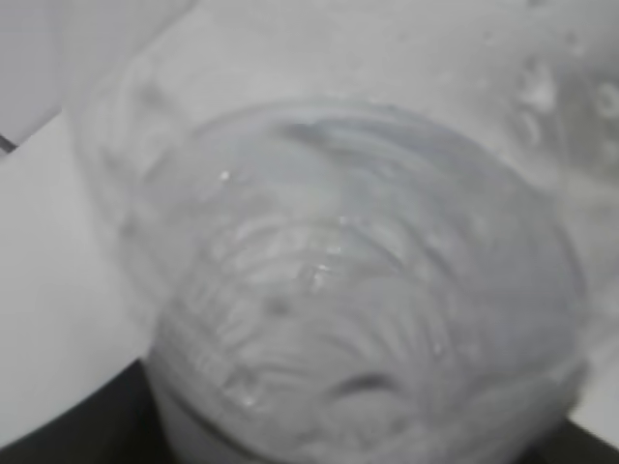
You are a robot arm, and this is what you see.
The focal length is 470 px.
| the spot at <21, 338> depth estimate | 29.8 cm |
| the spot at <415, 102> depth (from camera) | 29.7 cm |
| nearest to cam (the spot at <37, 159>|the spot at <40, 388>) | The spot at <40, 388> |
